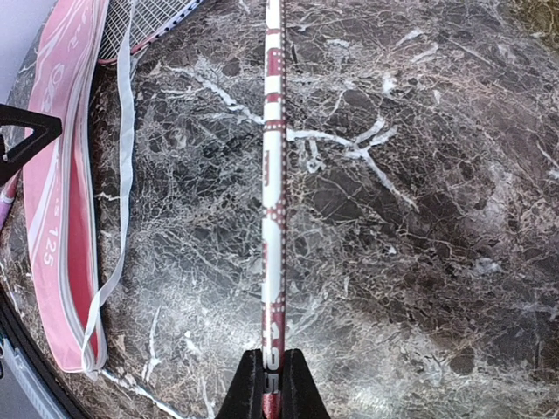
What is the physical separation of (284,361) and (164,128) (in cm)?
20.2

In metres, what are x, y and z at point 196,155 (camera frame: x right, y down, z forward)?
(-0.053, -0.039, 0.208)

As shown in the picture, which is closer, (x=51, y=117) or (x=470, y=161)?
(x=470, y=161)

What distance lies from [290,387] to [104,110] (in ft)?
0.984

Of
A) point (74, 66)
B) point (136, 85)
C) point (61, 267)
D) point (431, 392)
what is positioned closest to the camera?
point (431, 392)

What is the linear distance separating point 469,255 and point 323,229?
0.277 ft

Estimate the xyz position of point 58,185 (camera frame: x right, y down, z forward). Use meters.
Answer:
(-0.228, -0.026, 0.264)

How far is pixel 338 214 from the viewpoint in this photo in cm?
16.6

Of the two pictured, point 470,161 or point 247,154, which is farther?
point 247,154

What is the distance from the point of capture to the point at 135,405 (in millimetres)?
207

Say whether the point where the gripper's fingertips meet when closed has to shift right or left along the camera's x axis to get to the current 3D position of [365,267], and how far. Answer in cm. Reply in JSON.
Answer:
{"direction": "right", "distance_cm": 5.1}

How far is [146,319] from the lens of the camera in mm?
210

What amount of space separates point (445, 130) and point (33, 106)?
48.1 centimetres

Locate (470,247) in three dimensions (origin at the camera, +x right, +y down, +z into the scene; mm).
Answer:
(107, 20, 136)

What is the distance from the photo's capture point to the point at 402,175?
0.155 meters

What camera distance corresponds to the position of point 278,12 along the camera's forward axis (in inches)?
3.60

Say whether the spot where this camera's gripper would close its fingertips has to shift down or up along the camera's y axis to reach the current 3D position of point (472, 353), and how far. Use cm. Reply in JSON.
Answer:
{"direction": "down", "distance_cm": 2.8}

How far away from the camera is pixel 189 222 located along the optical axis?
8.00 inches

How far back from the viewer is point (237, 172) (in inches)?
7.63

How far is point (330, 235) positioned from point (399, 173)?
0.053 meters

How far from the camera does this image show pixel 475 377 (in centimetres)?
12.4

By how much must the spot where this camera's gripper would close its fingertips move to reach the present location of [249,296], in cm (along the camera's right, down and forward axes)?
(-1.4, 0.1, 8.7)

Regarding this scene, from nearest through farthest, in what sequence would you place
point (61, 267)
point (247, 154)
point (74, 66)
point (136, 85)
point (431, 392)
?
point (431, 392), point (247, 154), point (61, 267), point (136, 85), point (74, 66)

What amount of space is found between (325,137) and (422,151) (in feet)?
0.190

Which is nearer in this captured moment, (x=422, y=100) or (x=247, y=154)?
(x=422, y=100)

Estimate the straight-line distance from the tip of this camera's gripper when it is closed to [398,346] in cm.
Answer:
9.0

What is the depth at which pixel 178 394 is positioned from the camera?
0.630ft
